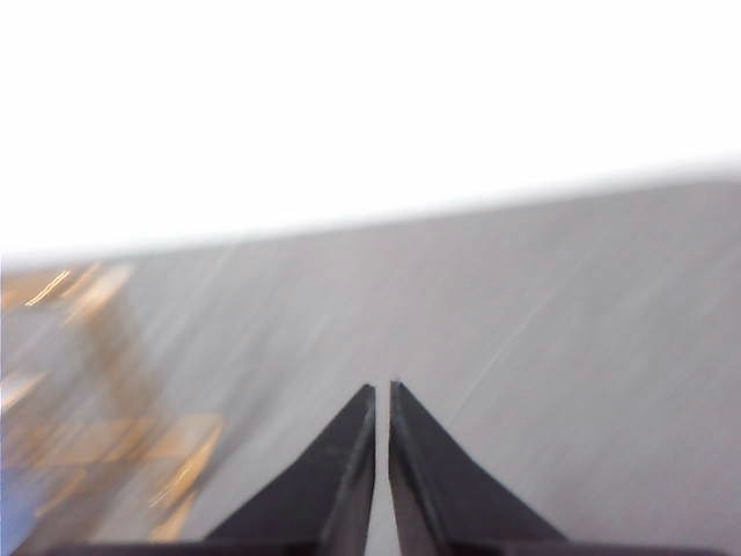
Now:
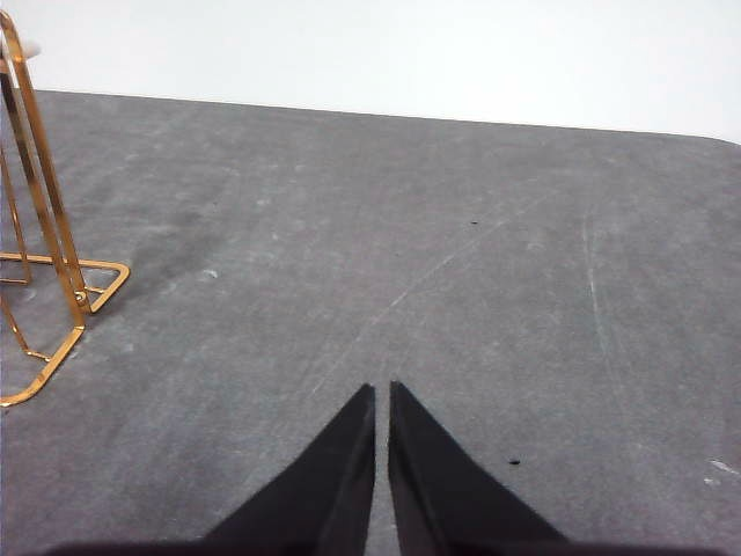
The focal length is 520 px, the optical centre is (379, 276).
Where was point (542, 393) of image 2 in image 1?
[606, 494]
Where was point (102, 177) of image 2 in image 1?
[182, 324]
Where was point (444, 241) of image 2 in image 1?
[490, 336]
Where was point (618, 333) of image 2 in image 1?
[670, 413]
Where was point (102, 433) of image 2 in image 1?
out of view
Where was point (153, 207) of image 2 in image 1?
[230, 348]
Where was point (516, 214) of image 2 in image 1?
[554, 291]
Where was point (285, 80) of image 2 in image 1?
[319, 188]
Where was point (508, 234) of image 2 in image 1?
[550, 316]
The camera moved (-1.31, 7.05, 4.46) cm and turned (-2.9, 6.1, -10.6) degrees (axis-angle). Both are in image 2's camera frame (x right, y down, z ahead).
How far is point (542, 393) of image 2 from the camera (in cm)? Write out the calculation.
Same point in image 1: (606, 494)
Lens distortion: small
With the camera's turn undone = (606, 494) rotated by (2.9, -6.1, 10.6) degrees = (501, 488)
Parallax in y = 488 - 393 = 95 px
Pixels from centre = 488 - 276 = 212 px
Depth = (focal length * move down - pixels from centre * move ahead) / parallax = (520 * 7.05 - 212 * 4.46) / 95 = (3666 - 945.52) / 95 = 2720.48 / 95 = 28.6 cm
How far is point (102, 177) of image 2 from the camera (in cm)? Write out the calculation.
Same point in image 1: (182, 324)
Lens distortion: small
With the camera's turn undone = (182, 324) rotated by (2.9, -6.1, 10.6) degrees = (113, 255)
Parallax in y = 255 - 177 = 78 px
Pixels from centre = 255 - 276 = -21 px
Depth = (focal length * move down - pixels from centre * move ahead) / parallax = (520 * 7.05 - (-21) * 4.46) / 78 = (3666 - (-93.66)) / 78 = 3759.66 / 78 = 48.2 cm
